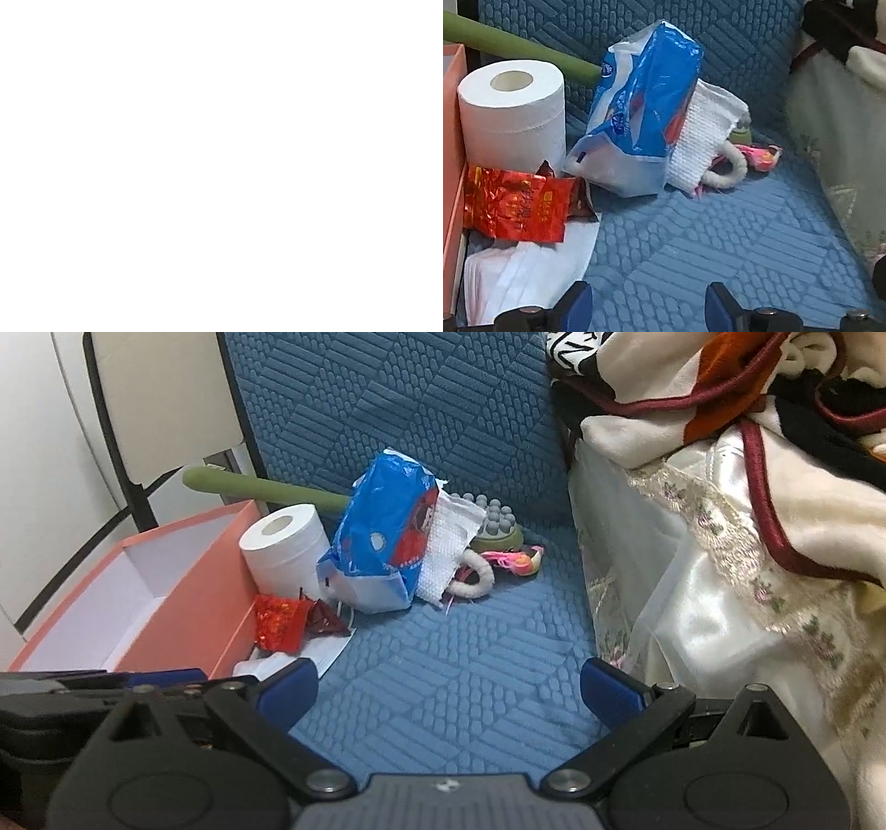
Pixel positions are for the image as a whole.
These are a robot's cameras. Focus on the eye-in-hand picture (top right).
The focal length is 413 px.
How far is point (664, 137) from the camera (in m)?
0.357
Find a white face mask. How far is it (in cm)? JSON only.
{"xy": [525, 274], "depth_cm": 26.3}
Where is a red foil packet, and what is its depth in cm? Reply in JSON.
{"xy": [516, 209], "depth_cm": 31.2}
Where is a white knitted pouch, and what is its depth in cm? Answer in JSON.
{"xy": [705, 143], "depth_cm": 39.3}
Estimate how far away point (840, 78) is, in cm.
40.5
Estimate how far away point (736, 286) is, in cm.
31.9
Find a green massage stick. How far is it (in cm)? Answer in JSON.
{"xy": [470, 28], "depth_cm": 34.2}
